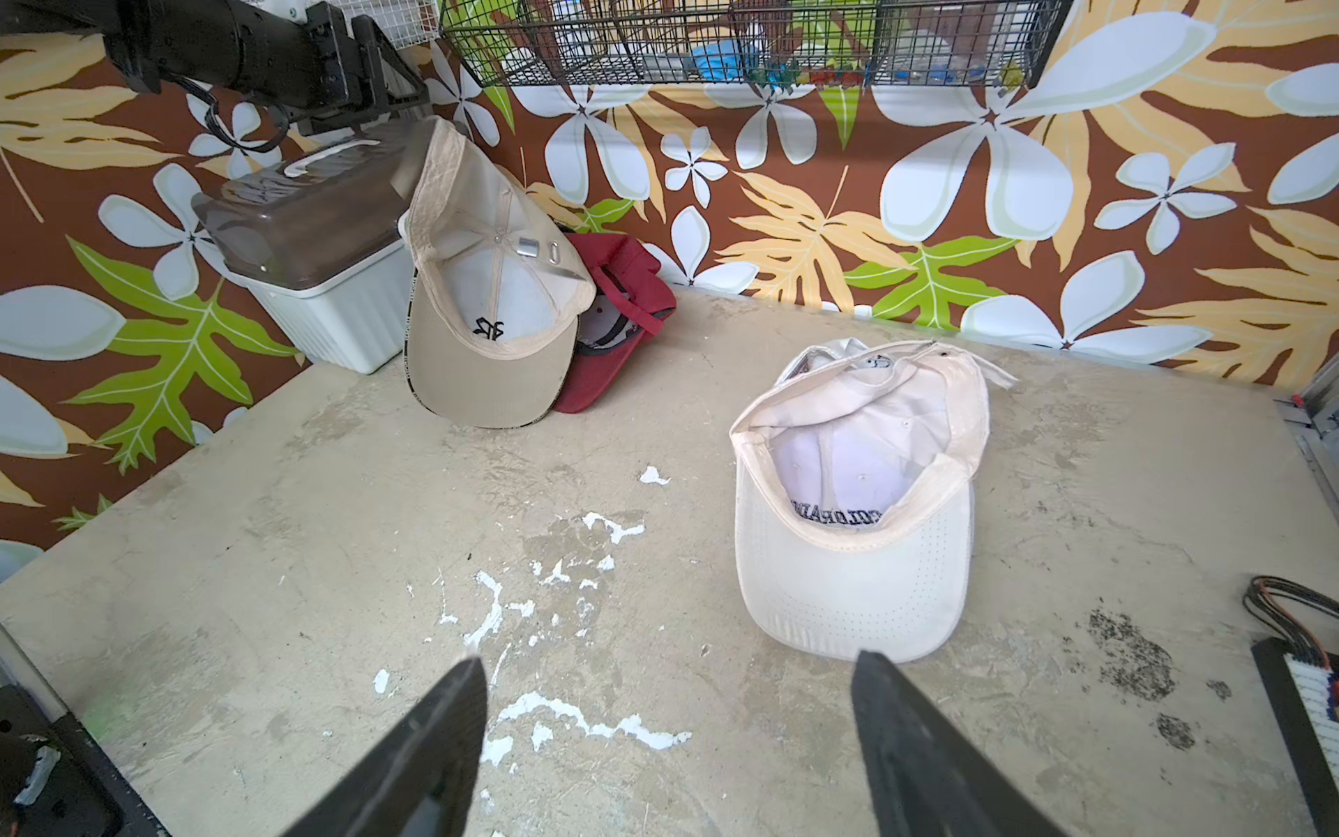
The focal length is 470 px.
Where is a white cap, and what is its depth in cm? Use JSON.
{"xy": [862, 440], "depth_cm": 45.7}
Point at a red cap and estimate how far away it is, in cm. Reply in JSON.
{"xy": [630, 309], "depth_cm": 57.6}
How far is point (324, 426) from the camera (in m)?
0.586
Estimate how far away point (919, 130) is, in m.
0.508
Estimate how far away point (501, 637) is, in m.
0.384
